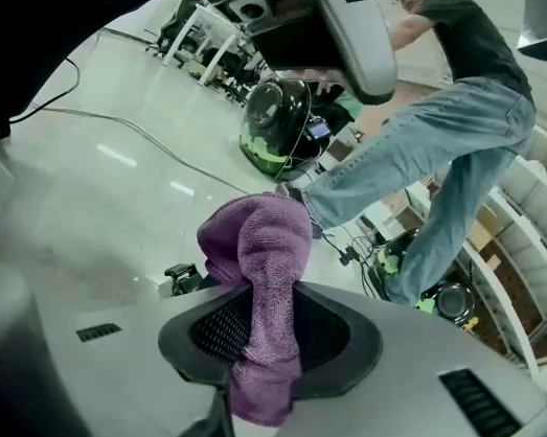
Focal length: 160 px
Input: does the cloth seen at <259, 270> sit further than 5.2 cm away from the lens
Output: yes
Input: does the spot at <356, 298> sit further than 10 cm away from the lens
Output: no
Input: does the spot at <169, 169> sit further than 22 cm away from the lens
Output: yes
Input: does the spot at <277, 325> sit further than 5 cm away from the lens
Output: yes
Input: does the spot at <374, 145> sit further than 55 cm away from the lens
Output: no
